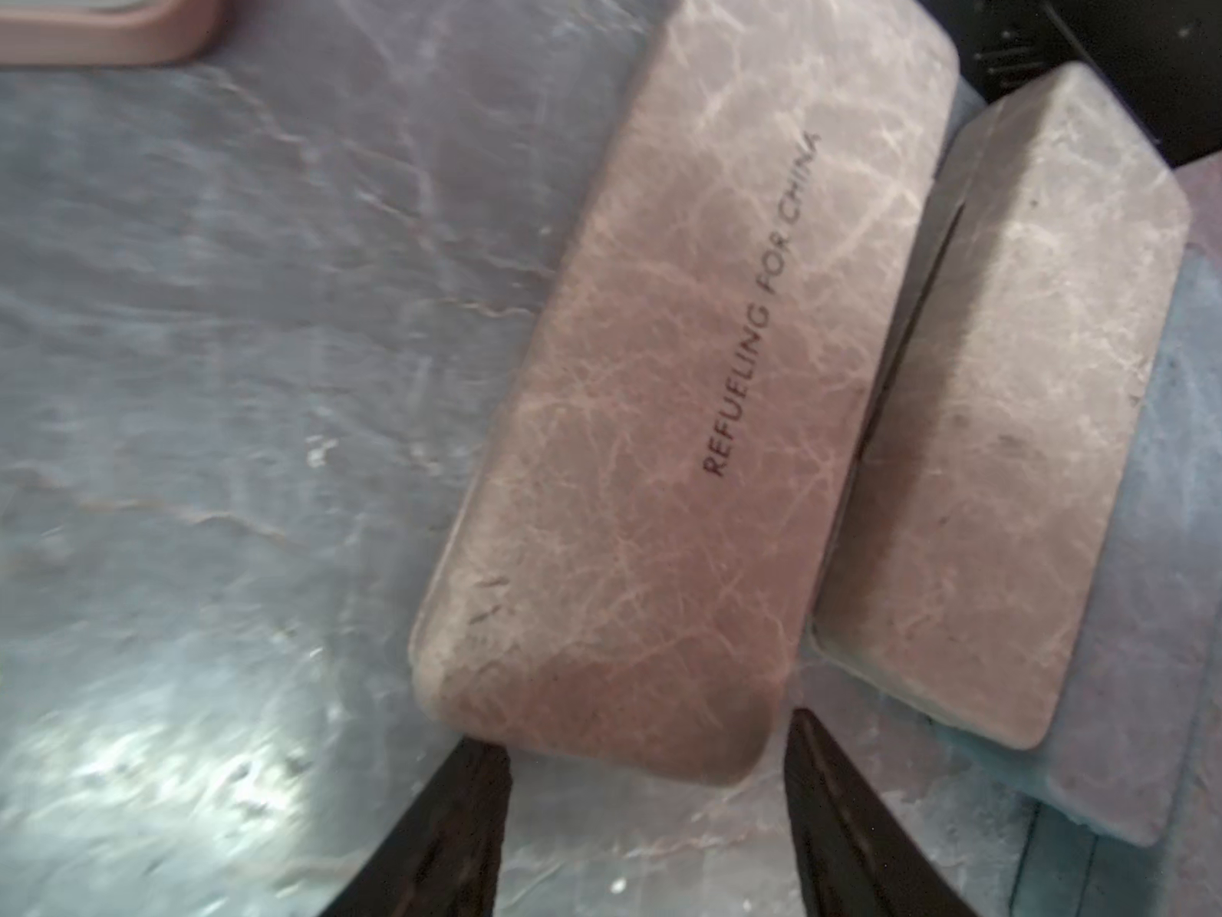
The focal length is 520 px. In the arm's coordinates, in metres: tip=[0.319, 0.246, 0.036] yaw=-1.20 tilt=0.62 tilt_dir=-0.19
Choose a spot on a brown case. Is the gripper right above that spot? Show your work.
Brown case: at (666, 415)
Where the gripper would land: (647, 747)
Offset right in the picture ≈ -0.001 m
Offset up in the picture ≈ 0.056 m
Picture right, in the arm's axes = (cos(yaw), sin(yaw)) = (cos(-1.20), sin(-1.20)) = (0.362, -0.932)
Picture up, in the arm's axes = (-sin(yaw), cos(yaw)) = (0.932, 0.362)
Move = offset right × picture right + offset up × picture up = -0.001 × (0.362, -0.932) + 0.056 × (0.932, 0.362) = (0.052, 0.021) m
Goal = tip + move = (0.319, 0.246) + (0.052, 0.021) = (0.371, 0.267) m
Length of the move = √(0.052² + 0.021²) = 0.056 m
Lined up (within 0.02 m)? 0.056 ≥ 0.02, so no
